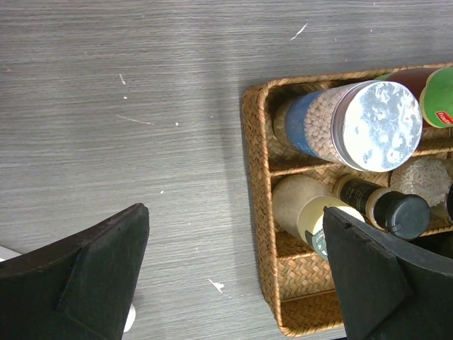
Relative to my fingers, the white-lidded jar at (303, 196) is on my right.
Measured at the fingertips, my distance to the tray at (296, 283) is 25.8 cm.
The approach-axis offset between the TCP and the white-lidded jar at (303, 196) is 8.2 cm.
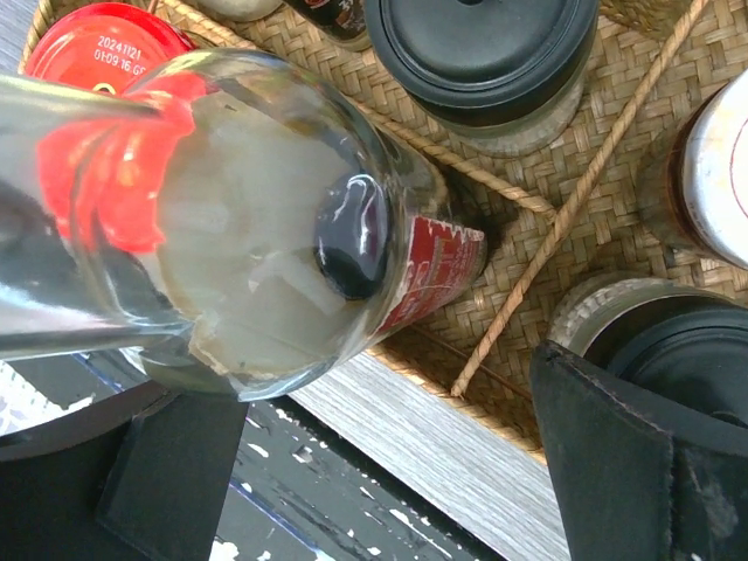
Relative to my fingers, the woven tray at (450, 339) is on my right.
Measured at the fingertips, my distance to the red-lid jar at (110, 41) is 11.0 cm.
The approach-axis offset between the TCP and the woven tray is 6.2 cm.
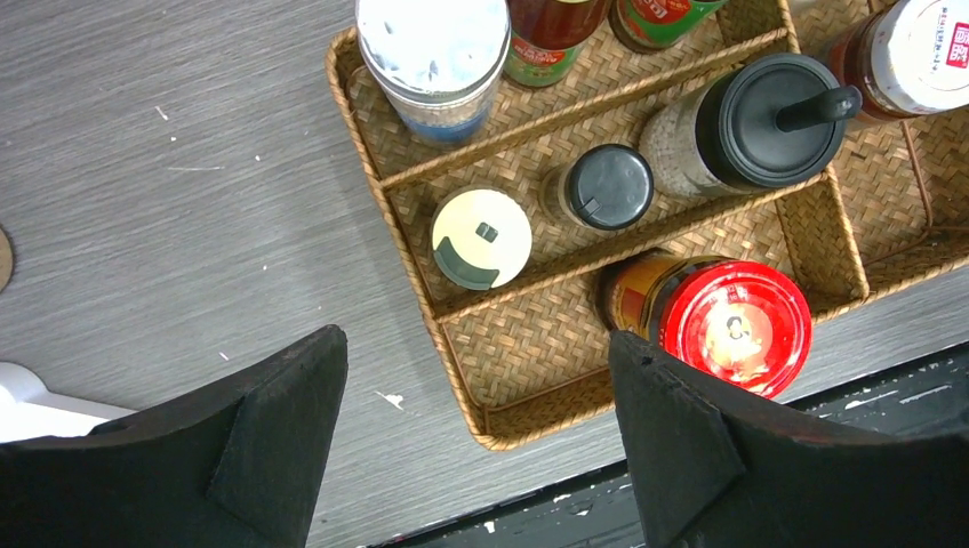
Relative to my fingers, the red-lidded jar at (714, 307) is on my right.
Measured at the fingertips, my distance to the red-labelled bottle at (553, 23) is 15.4 cm.
The approach-axis offset between the TCP and the tray at (519, 337) is 10.9 cm.
